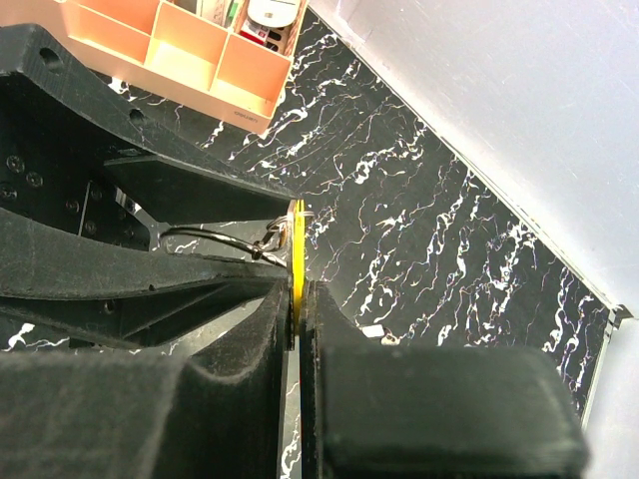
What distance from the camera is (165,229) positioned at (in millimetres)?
458

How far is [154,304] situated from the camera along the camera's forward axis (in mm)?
162

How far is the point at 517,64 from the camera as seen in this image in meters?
0.577

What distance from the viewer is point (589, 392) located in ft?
2.152

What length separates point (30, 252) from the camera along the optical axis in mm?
104

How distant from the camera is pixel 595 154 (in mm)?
602

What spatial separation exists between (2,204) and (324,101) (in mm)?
550

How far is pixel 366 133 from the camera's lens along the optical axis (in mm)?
629

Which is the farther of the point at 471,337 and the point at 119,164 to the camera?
the point at 471,337

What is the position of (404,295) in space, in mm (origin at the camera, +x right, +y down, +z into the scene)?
(122, 76, 565)

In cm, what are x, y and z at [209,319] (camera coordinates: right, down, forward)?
(-5.2, 3.6, 18.3)

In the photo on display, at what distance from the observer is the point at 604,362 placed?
0.705 metres

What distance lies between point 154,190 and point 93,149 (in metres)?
0.029

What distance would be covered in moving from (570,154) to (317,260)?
450 mm

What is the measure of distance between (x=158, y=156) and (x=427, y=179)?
563 millimetres

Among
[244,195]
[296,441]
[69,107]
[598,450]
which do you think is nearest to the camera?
[69,107]

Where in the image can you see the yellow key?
(299,239)

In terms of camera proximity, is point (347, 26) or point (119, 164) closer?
point (119, 164)
